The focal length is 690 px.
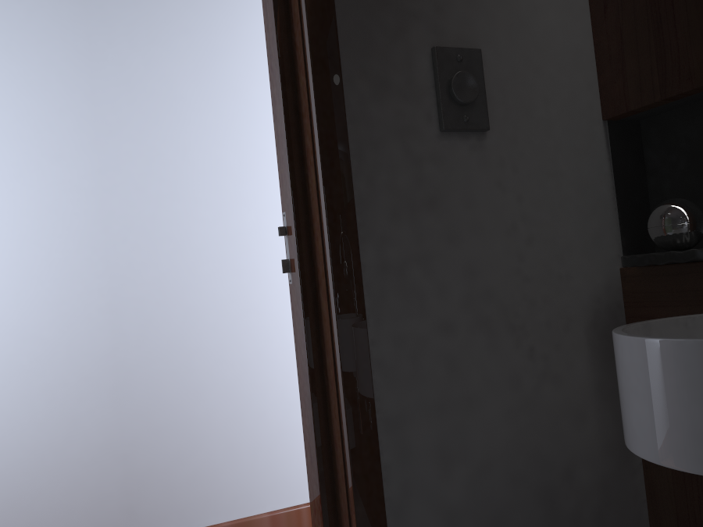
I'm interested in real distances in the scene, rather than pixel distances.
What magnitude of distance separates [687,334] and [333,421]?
2.04 ft

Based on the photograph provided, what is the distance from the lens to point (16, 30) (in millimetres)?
2488

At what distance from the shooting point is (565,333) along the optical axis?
1410mm

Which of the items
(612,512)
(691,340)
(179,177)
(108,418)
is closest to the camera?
(691,340)

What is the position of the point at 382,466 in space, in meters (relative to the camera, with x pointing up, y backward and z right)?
(-0.36, -1.22, 0.05)

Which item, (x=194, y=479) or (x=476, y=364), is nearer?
(x=476, y=364)

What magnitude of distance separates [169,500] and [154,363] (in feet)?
1.68

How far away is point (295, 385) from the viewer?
9.27ft

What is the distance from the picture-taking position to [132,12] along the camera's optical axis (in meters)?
2.66

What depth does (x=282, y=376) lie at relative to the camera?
2.81 m

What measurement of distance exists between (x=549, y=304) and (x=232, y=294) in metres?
1.60

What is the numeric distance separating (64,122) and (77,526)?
1.45 metres

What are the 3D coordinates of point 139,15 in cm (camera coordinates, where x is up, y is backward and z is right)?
(96, -267, -82)

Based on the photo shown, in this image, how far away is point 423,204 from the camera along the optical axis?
4.25ft

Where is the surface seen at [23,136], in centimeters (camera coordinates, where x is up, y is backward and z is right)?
(46, -247, -118)

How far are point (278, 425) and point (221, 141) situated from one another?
1.16 metres

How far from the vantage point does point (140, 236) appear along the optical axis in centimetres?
262

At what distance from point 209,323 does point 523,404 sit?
63.5 inches

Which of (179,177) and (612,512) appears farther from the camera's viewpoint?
(179,177)

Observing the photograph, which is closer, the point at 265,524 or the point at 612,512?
the point at 612,512

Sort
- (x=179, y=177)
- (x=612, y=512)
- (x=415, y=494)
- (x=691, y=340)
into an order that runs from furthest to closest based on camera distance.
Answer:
(x=179, y=177) > (x=612, y=512) > (x=415, y=494) > (x=691, y=340)

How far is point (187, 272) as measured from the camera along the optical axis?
268cm

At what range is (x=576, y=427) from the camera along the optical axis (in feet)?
4.61
